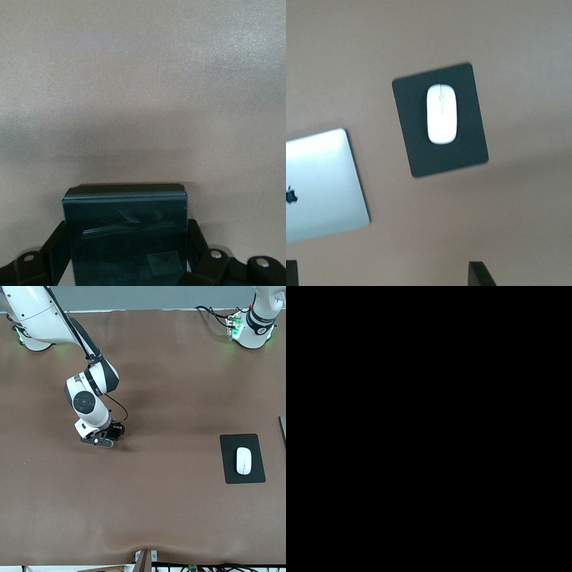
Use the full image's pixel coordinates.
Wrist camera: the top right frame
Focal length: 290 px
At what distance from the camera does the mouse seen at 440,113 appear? Roughly 56.2 cm
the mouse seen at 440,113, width Roughly 5.9 cm
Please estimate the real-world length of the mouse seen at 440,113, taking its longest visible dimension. Roughly 11.7 cm
